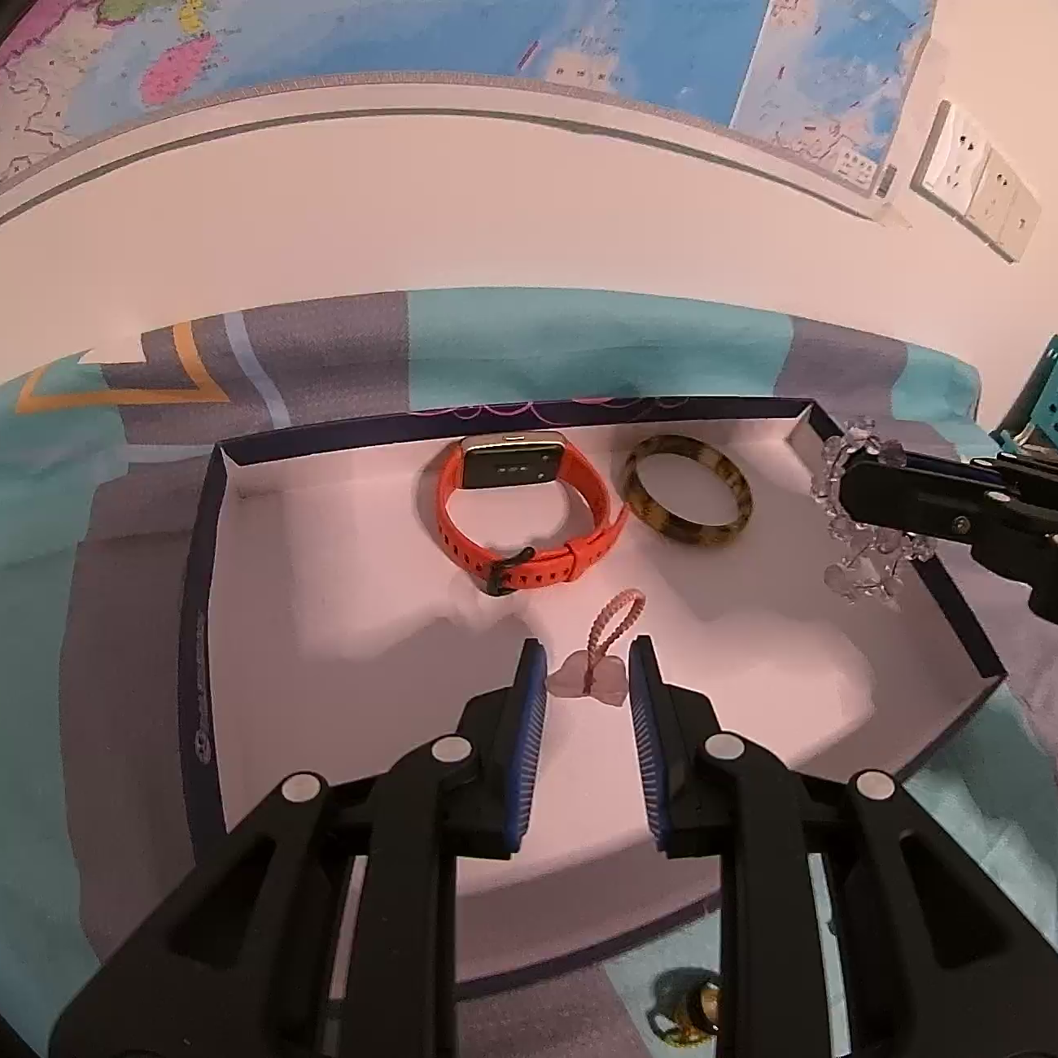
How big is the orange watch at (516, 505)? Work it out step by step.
True size ≈ 6.8 cm
Opposite edges: (460, 442), (579, 577)
Apparent size = √((579 − 460)² + (577 − 442)²) = 180 px
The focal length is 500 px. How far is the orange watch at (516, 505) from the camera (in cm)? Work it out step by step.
Depth = focal length × true size ÷ apparent size = 500 × 6.8 ÷ 180 = 18.9 cm
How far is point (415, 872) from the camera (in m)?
0.052
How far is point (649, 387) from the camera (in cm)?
29.7
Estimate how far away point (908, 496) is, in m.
0.119
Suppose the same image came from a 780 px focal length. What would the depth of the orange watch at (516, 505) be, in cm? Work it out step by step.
Depth = focal length × true size ÷ apparent size = 780 × 6.8 ÷ 180 = 29.5 cm
